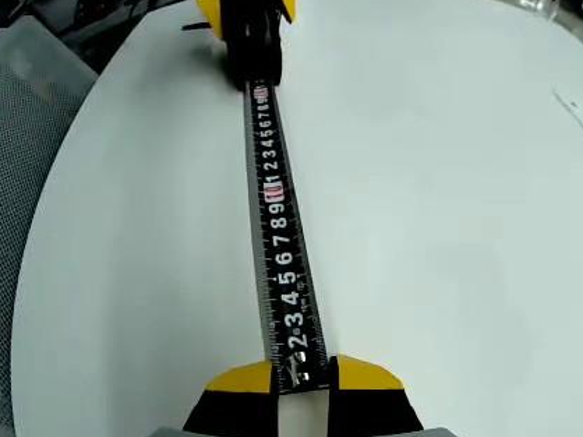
Input: 0.4 in: is the tape measure at [289, 309] wider than that? Format: JSON
Output: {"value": true}
Input: Guess how far the tape measure at [289, 309] is from the lens. Give it in inches. No need to be exact. Format: JSON
Output: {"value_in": 5}
